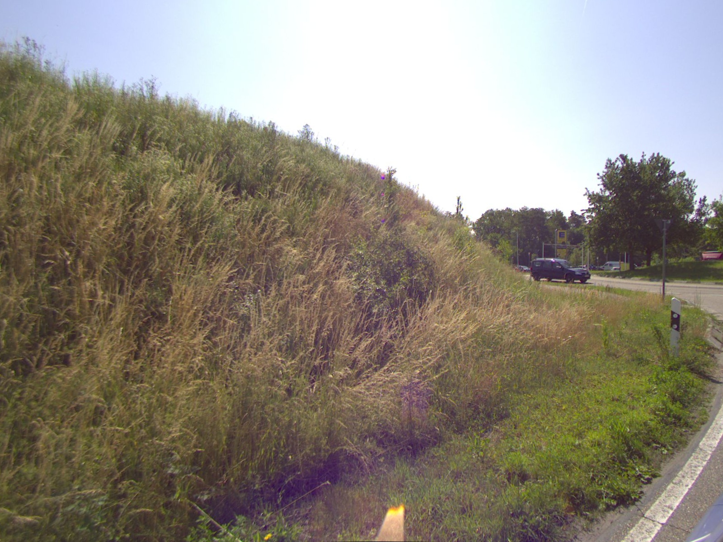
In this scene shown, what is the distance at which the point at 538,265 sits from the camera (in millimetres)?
33315

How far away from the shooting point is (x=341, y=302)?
5.64 metres

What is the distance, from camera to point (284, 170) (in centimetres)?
954

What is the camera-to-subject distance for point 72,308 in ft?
14.3

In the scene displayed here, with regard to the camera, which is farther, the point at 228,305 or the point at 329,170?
the point at 329,170

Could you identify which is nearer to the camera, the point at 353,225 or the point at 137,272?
the point at 137,272

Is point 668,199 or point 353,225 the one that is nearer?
point 353,225

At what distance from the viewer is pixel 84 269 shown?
487 cm

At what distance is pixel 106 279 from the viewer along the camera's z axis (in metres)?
5.01

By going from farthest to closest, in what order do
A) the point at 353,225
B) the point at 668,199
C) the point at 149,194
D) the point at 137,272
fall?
the point at 668,199 > the point at 353,225 > the point at 149,194 > the point at 137,272

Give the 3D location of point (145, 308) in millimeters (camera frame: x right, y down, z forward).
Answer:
(-2260, 375, 4808)

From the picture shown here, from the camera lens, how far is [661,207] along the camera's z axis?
3495cm

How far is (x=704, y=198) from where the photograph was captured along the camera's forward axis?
4162 cm

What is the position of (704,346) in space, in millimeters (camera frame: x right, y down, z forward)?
(5519, 1170, 6994)

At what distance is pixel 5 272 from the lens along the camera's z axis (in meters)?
4.62

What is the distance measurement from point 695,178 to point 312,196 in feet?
157

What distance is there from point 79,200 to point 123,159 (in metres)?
1.51

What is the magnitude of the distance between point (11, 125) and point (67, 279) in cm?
321

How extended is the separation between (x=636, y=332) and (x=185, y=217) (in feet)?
29.9

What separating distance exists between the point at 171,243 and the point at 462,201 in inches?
665

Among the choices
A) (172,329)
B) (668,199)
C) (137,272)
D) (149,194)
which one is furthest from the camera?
(668,199)

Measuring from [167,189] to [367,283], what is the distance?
3348 millimetres

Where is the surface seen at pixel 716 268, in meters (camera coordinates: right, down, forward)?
(25.65, -0.20, 31.26)
